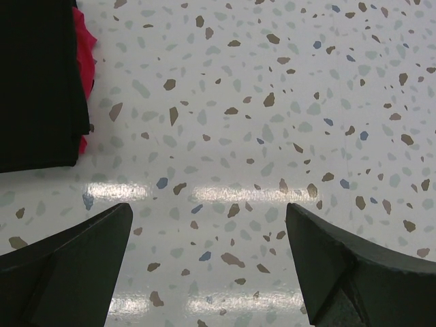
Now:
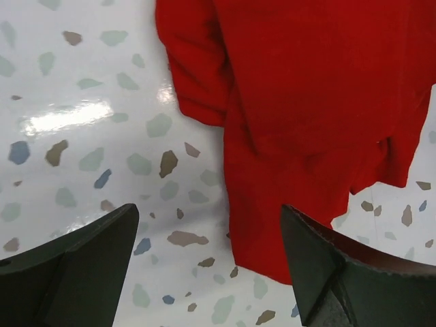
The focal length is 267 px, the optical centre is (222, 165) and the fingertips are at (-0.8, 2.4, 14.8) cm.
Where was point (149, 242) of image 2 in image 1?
[210, 254]
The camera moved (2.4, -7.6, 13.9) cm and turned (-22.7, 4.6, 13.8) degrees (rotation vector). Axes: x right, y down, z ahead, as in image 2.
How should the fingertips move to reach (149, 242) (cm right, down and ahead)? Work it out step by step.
Match in image 1: (210, 254)
Lens distortion: small
Without the rotation = (210, 254) rotated by (22.7, -4.6, -13.8) degrees = (198, 149)
Parallax in y = 149 - 242 = -93 px
Pixels from centre = 149 - 165 = -16 px
Depth = (focal length × move down - pixels from centre × move ahead) / parallax = (267 × (-7.6) - (-16) × 13.9) / (-93) = (-2029.2 - (-222.4)) / (-93) = -1806.8 / (-93) = 19.4 cm
Right of the camera = (x - centre x) × depth / focal length = (149 - 222) × 19.4 / 267 = -5.3 cm
Down from the camera = (y - centre y) × depth / focal length = (242 - 165) × 19.4 / 267 = 5.6 cm
From the fingertips = (right, down, depth) - fingertips = (-5.3, 5.6, 19.4) - (-0.8, 2.4, 14.8) = (-4.5, 3.2, 4.6) cm
Between the fingers? no
